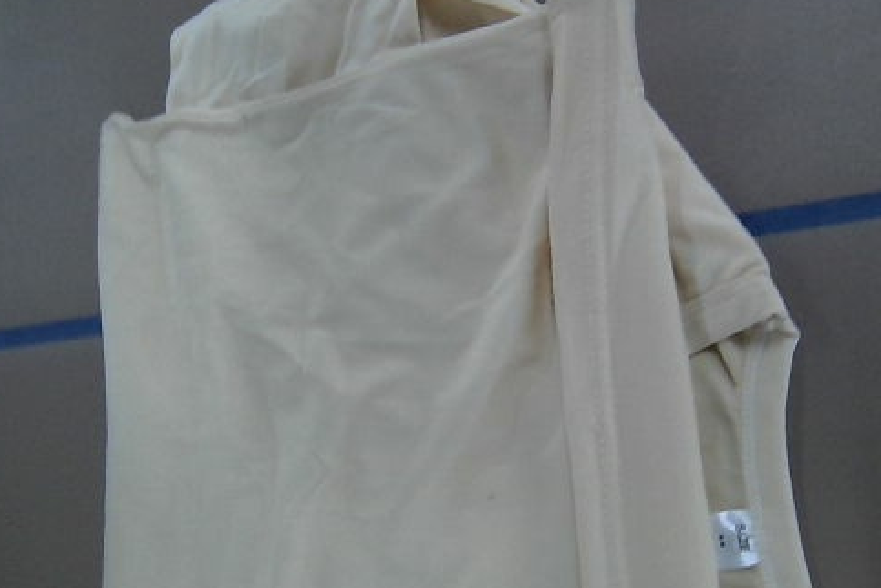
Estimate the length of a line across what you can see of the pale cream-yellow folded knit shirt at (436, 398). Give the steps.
Physical span ~ 27.8 cm
Endpoints: (108, 403), (786, 393)
Apparent span = sqrt((786 - 108)**2 + (403 - 393)**2) = 678 px
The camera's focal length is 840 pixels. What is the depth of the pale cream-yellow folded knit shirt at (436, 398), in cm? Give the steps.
Depth = focal length * physical span / apparent span = 840 * 27.8 / 678 = 34.4 cm
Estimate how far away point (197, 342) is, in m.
0.355
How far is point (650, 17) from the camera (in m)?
0.336
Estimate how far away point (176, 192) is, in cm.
37.1
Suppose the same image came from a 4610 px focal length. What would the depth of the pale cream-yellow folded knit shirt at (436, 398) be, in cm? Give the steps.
Depth = focal length * physical span / apparent span = 4610 * 27.8 / 678 = 189.0 cm
